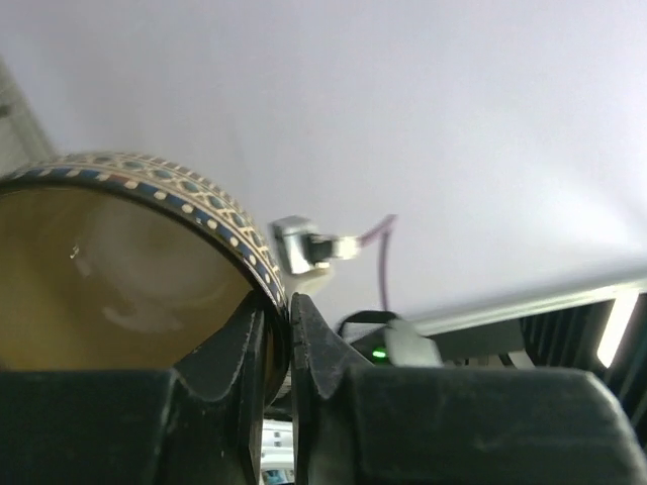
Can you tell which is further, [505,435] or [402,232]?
[402,232]

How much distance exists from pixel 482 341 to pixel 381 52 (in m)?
0.728

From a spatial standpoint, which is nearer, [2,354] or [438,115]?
[2,354]

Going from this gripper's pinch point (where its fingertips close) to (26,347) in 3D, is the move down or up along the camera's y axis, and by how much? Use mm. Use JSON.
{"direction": "down", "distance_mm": 22}

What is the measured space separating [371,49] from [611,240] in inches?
22.76

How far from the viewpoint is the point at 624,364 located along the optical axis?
10.182 ft

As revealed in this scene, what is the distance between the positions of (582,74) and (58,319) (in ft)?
2.228

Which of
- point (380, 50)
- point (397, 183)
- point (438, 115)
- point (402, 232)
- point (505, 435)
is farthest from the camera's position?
point (402, 232)

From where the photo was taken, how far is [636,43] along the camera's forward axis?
1.957 feet

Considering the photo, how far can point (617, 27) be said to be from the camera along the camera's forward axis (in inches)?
22.77

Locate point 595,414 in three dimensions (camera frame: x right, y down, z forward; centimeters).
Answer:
(2.0, 1.3, 3.4)

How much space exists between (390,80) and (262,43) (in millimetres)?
170

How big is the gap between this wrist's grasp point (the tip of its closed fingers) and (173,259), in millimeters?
56

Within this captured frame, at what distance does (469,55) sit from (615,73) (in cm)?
21.1

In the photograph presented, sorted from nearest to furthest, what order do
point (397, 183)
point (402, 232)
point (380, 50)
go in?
point (380, 50) < point (397, 183) < point (402, 232)

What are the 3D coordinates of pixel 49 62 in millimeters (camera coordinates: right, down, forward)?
(-314, -207, 470)

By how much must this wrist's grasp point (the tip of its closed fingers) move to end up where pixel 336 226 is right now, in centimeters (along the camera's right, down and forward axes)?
(3.5, -4.3, 54.8)

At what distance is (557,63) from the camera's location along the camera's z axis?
0.593 meters

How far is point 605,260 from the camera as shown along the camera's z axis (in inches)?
33.31

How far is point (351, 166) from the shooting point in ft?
2.089

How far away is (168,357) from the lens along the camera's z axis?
18.0cm

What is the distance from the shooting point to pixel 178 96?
0.532 metres

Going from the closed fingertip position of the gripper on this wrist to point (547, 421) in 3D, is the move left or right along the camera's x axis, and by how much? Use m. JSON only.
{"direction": "right", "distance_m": 0.032}

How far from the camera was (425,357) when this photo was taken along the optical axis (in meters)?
0.329

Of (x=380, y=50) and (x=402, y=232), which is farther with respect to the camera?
(x=402, y=232)

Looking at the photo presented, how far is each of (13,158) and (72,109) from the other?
0.368ft

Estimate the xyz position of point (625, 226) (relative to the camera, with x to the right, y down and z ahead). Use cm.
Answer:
(52.0, -2.7, 80.1)
